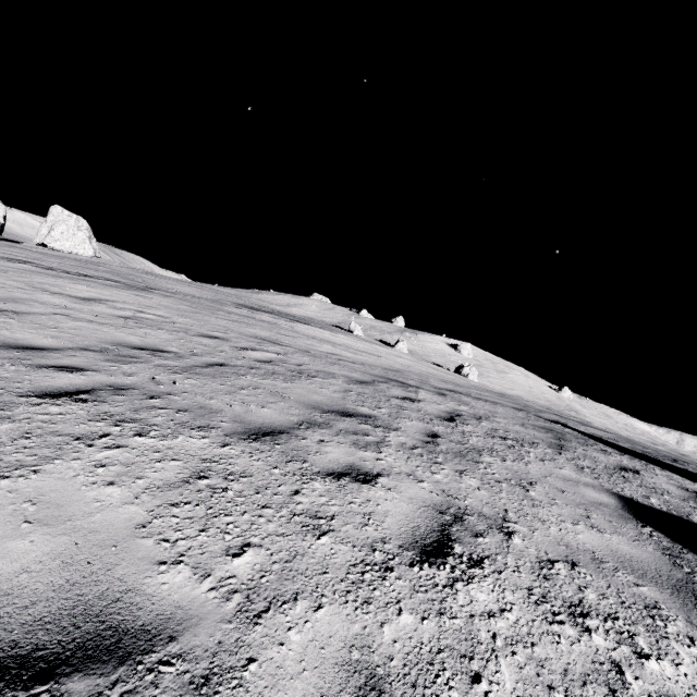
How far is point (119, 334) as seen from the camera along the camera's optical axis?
710 centimetres

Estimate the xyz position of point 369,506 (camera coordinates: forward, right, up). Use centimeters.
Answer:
(303, 18, -138)

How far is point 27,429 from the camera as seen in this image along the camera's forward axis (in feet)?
9.95

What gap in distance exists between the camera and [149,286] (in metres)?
16.4

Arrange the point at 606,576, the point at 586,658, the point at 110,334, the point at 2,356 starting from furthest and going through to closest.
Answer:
1. the point at 110,334
2. the point at 2,356
3. the point at 606,576
4. the point at 586,658

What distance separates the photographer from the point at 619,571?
3006mm

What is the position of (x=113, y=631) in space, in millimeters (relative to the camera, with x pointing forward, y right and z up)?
(1656, -1115, -1343)

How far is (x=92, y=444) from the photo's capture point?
118 inches

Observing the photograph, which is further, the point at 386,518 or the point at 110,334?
the point at 110,334

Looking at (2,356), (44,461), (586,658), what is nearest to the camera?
(586,658)

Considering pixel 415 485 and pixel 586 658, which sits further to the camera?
pixel 415 485

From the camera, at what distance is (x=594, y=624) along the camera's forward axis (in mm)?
2336

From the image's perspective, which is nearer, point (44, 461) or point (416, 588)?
point (416, 588)

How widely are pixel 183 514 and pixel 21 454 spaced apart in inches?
56.3

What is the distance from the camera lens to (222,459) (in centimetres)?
323

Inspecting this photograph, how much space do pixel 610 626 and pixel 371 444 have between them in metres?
2.64

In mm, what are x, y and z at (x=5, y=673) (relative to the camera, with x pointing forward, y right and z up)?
(1420, -1396, -1325)

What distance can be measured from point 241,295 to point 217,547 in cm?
7619

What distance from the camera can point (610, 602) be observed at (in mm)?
2564

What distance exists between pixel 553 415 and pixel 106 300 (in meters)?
15.1

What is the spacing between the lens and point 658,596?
2791 millimetres

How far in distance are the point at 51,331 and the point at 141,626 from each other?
6.50m

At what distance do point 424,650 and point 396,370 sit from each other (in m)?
10.4
